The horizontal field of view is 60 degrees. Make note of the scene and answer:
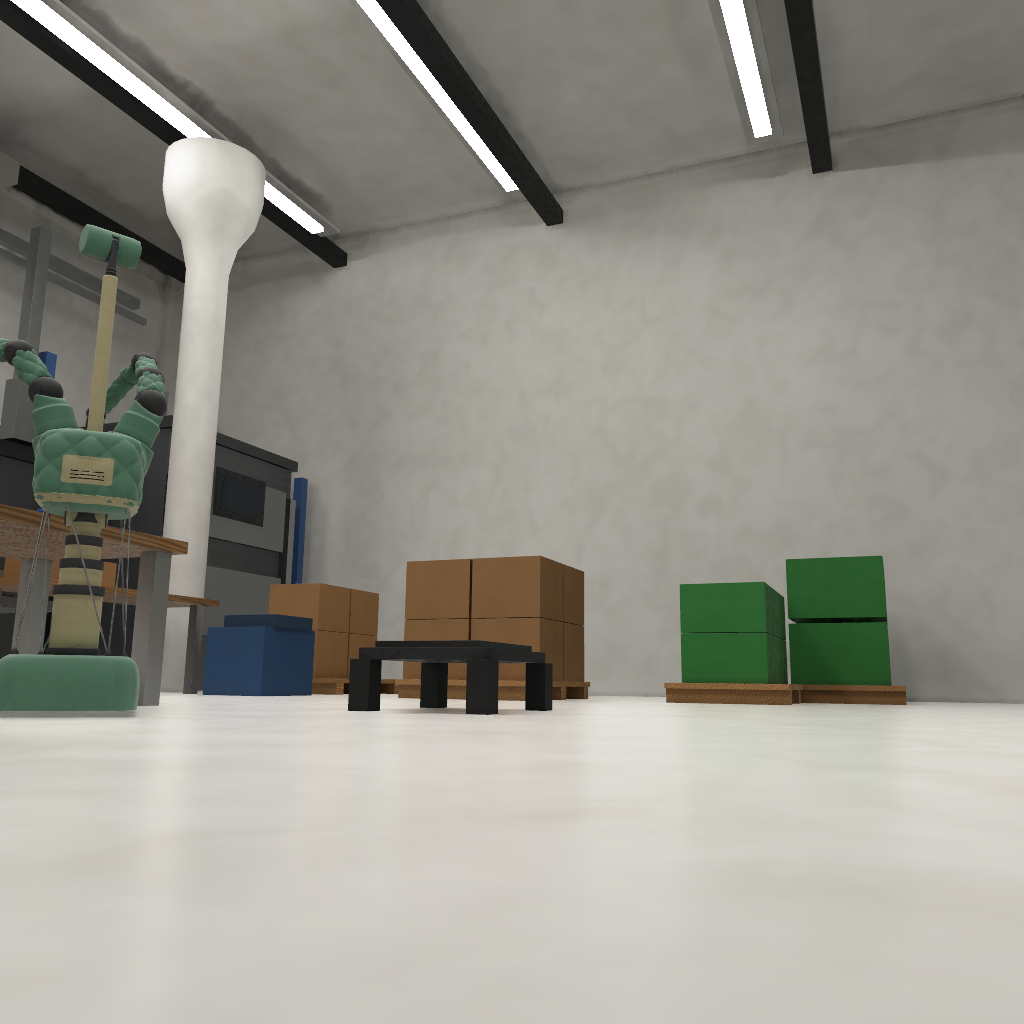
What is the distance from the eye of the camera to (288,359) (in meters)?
11.793

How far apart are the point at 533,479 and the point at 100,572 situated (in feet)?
23.291

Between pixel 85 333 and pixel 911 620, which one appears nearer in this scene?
pixel 911 620

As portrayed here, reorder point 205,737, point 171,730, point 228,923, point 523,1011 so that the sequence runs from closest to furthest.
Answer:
point 523,1011 < point 228,923 < point 205,737 < point 171,730

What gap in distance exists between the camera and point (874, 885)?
23.65 inches

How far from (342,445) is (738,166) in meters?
5.655

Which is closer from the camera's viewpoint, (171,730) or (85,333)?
(171,730)

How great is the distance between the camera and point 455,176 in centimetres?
1030.6

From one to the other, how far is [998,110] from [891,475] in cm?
380.1

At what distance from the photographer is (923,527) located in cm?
842.5

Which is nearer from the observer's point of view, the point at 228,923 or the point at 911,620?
the point at 228,923

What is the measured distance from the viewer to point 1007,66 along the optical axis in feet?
27.432

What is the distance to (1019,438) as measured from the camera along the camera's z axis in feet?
27.037

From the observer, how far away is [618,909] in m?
0.528

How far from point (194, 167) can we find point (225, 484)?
10.200 feet

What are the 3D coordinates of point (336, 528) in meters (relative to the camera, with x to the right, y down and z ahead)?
(-2.165, 0.204, 11.020)

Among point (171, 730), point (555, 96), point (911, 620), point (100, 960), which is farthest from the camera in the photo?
point (555, 96)

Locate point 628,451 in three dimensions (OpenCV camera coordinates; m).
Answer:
(1.266, -0.658, 9.709)

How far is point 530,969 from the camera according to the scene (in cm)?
41.6

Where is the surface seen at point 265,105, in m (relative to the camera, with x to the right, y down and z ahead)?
(-2.504, -4.130, 9.075)

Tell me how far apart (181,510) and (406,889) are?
8.116 meters

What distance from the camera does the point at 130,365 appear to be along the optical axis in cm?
372.5

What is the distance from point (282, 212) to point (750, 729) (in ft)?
31.035
